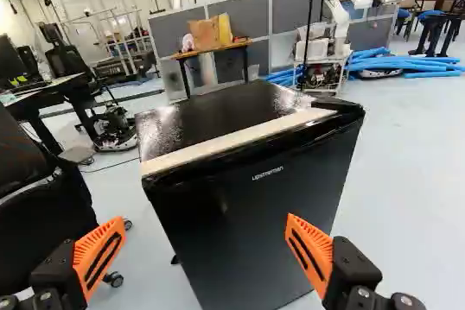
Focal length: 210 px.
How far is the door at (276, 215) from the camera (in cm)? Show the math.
Actual span ≈ 45.0 cm
Edges: (179, 259), (343, 185)
Span in pixels = sqrt((343 - 179)^2 + (259 - 185)^2) = 180 px
Distance from the camera = focal length * actual span / span in pixels = 210 * 45.0 / 180 = 52.5 cm
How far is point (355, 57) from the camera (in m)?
2.85
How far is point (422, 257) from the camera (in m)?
0.90
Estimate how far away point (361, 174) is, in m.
1.38
